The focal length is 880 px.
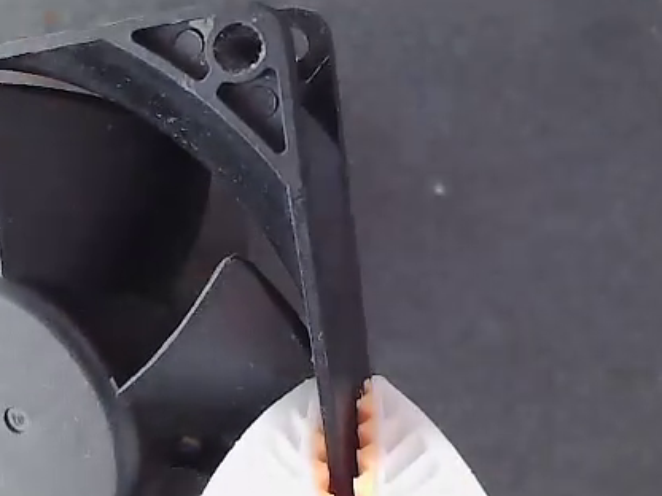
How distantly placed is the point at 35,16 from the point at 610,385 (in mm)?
345

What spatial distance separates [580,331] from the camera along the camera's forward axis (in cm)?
33.6

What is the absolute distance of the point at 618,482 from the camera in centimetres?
32.5

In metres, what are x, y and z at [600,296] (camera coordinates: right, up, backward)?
(0.107, -0.019, -0.335)

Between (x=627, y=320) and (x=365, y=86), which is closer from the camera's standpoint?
(x=627, y=320)

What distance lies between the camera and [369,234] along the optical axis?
1.207 feet

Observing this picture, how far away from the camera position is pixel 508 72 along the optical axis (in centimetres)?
35.3

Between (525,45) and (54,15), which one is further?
(54,15)

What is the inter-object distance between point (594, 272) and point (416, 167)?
0.282ft

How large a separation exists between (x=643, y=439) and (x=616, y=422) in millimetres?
14

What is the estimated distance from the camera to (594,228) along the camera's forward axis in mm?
337

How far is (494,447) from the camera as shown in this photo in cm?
34.4

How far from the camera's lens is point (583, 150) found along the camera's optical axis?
13.42 inches

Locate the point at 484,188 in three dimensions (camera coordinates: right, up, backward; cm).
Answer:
(6.2, 2.4, -35.4)

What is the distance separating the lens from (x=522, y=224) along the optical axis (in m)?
0.347

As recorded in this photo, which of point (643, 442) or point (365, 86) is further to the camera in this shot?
point (365, 86)
